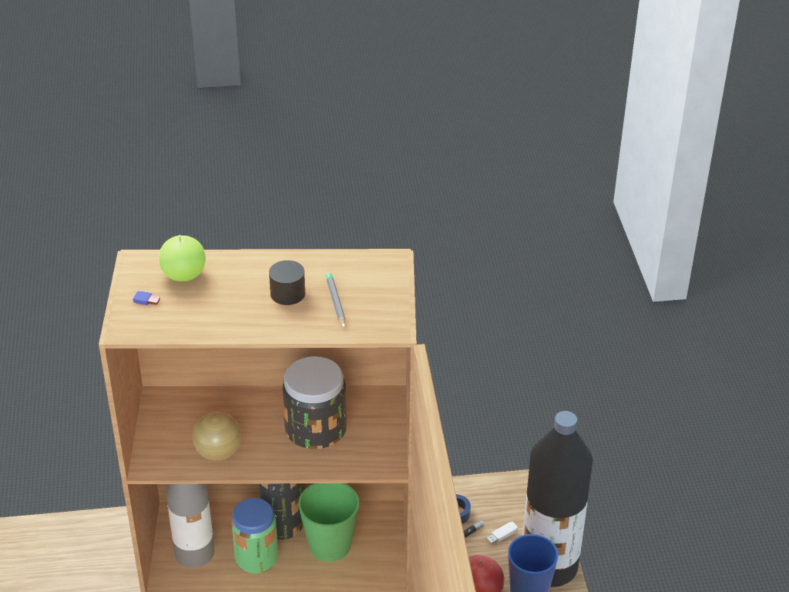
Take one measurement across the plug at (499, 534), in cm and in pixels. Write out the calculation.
True size: about 5.0 cm
Edge pixels: (488, 541), (515, 525)
Size in the image = sqrt((515 - 488)^2 + (541 - 525)^2) = 31 px
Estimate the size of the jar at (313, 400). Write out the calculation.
True size: about 12.6 cm
Edge pixels: (312, 357), (316, 447)
Size in the image = sqrt((316 - 312)^2 + (447 - 357)^2) = 90 px
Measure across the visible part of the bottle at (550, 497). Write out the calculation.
True size: about 8.5 cm
Edge pixels: (526, 495), (586, 502)
Size in the image = sqrt((586 - 526)^2 + (502 - 495)^2) = 60 px
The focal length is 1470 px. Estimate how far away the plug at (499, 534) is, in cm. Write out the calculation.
Depth = focal length * true size / size in the image = 1470 * 5.0 / 31 = 237.1 cm
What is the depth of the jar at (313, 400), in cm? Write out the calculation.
Depth = focal length * true size / size in the image = 1470 * 12.6 / 90 = 205.8 cm
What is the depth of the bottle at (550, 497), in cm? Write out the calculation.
Depth = focal length * true size / size in the image = 1470 * 8.5 / 60 = 208.2 cm
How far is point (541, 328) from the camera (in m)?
3.558
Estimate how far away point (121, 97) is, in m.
4.315
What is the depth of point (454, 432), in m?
3.295
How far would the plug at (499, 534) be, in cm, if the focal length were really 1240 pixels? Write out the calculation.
Depth = focal length * true size / size in the image = 1240 * 5.0 / 31 = 200.0 cm
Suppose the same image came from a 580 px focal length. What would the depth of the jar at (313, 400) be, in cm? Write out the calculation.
Depth = focal length * true size / size in the image = 580 * 12.6 / 90 = 81.2 cm
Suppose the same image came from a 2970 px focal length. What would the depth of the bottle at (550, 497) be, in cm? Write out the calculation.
Depth = focal length * true size / size in the image = 2970 * 8.5 / 60 = 420.8 cm
